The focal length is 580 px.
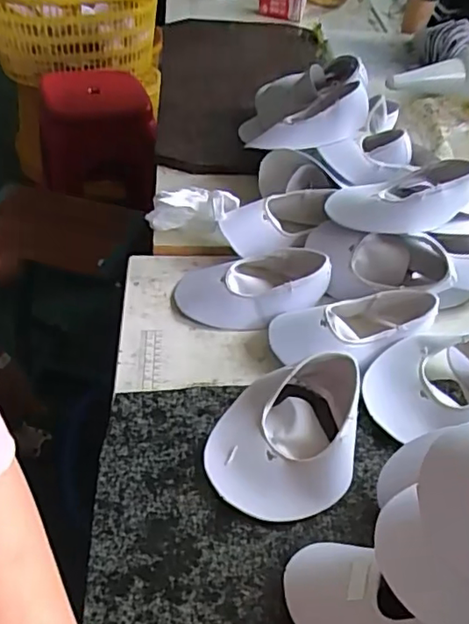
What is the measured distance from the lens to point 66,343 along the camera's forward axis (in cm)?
152.8

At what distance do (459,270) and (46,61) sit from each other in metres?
1.401

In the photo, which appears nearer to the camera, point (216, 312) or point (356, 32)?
point (216, 312)

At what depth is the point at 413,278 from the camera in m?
0.728

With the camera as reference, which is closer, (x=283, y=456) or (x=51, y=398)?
(x=283, y=456)

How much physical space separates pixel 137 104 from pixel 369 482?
1323mm

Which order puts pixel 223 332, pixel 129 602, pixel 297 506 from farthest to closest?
pixel 223 332 > pixel 297 506 > pixel 129 602

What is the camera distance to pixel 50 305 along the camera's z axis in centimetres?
154.8

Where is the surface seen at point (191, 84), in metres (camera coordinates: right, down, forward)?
(-0.074, -0.393, 1.044)

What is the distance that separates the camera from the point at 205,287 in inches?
28.43

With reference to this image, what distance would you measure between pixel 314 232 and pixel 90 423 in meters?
0.803

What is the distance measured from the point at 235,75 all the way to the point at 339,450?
0.730 m

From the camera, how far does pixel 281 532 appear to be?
499 millimetres

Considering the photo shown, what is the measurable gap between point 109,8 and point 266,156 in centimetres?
115.2

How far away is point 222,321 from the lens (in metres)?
0.702

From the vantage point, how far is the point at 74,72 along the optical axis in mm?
1647

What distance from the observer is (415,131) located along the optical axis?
2.798 ft

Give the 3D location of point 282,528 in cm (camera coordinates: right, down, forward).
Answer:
(4.3, 19.1, 50.1)

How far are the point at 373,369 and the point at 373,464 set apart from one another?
109 mm

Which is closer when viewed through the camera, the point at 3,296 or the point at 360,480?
the point at 360,480

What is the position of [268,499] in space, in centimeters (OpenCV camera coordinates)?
(3.1, 16.9, 51.1)

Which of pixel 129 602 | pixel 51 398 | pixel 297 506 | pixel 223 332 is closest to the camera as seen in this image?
pixel 129 602

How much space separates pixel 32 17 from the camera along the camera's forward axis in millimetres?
1665
